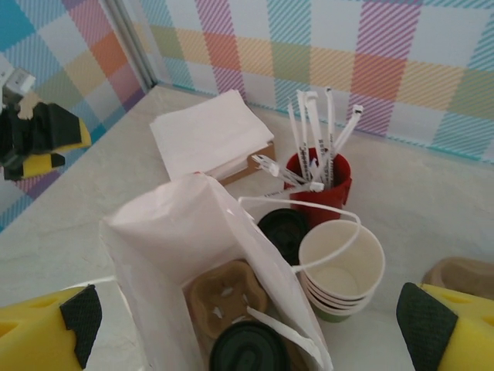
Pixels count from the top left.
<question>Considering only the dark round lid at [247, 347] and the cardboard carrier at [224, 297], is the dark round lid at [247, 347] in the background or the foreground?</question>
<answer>the foreground</answer>
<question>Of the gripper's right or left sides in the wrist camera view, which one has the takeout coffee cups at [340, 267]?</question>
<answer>right</answer>
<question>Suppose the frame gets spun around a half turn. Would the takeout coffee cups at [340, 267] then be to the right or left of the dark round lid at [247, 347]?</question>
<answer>left</answer>
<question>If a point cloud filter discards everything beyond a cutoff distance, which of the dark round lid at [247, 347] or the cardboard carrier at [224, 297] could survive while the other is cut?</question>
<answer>the dark round lid</answer>
